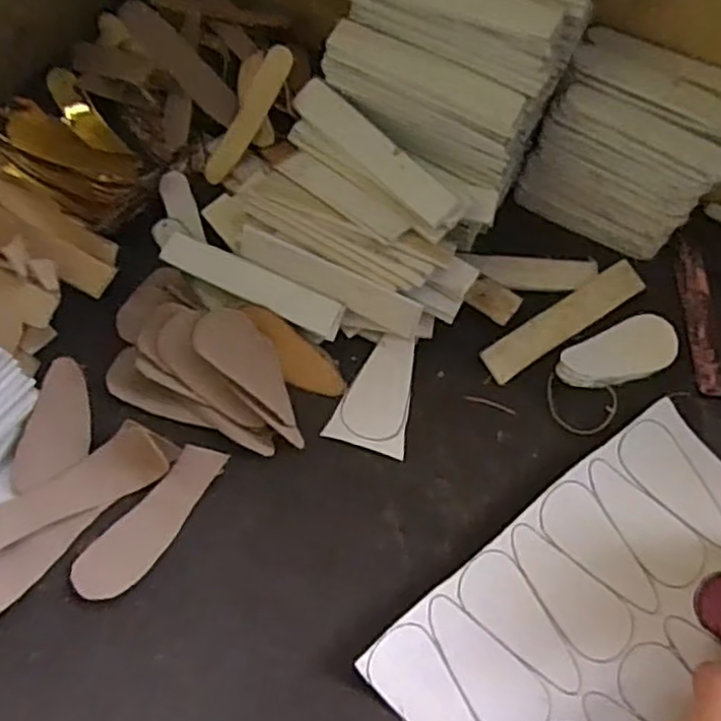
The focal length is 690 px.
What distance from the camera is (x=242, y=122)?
40.5 cm

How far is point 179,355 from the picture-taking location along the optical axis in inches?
14.09

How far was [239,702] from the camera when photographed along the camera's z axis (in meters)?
0.307

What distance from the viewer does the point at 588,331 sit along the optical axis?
0.382 metres

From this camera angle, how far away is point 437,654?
12.32 inches

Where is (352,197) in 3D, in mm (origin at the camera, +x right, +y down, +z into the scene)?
(-4, -86, 366)

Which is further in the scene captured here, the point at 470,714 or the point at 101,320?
the point at 101,320

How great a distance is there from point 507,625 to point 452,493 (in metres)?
0.067

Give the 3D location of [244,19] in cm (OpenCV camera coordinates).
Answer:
(-7.6, -22.2, 45.2)

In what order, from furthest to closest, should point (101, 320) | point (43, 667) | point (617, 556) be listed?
point (101, 320) → point (617, 556) → point (43, 667)

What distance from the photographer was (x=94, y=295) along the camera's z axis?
1.232 feet

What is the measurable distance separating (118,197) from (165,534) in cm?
19.1

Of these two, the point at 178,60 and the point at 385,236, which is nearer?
the point at 385,236

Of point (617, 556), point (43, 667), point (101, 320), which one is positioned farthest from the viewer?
point (101, 320)

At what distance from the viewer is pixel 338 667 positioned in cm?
31.5

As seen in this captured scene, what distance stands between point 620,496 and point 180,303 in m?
0.249

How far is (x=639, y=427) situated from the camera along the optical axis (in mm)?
362

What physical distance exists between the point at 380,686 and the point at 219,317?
0.193 m

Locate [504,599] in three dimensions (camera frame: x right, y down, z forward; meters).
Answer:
(0.068, 0.113, 0.326)

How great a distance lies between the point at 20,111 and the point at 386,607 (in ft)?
1.146

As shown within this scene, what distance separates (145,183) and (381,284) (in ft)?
0.518

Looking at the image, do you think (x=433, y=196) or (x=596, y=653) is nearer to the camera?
(x=596, y=653)

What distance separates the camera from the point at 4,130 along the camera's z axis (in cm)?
40.2
